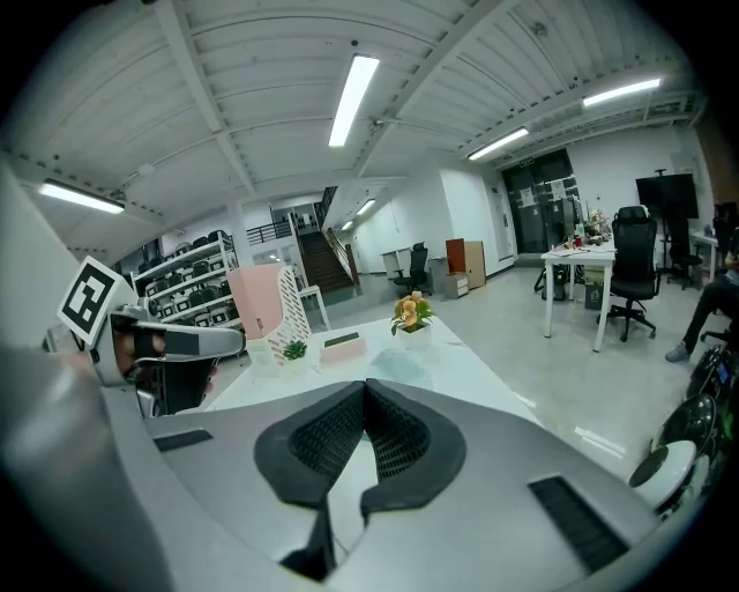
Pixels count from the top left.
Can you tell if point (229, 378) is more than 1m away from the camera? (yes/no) Yes
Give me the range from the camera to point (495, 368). 1.14m
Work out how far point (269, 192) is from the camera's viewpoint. 2.71m
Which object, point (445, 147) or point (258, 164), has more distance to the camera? Point (445, 147)
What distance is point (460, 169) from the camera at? 2.92m
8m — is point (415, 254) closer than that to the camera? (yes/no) Yes
